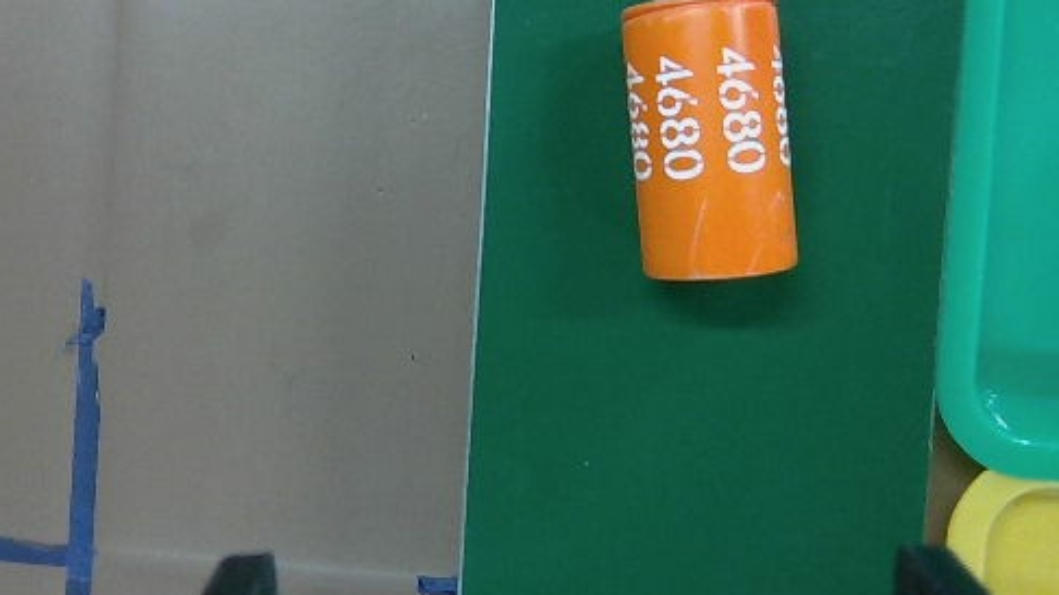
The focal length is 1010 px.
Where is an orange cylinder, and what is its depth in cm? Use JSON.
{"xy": [707, 90], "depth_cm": 28.7}
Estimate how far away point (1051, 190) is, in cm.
38.3
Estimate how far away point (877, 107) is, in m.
0.32
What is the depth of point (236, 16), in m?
0.39
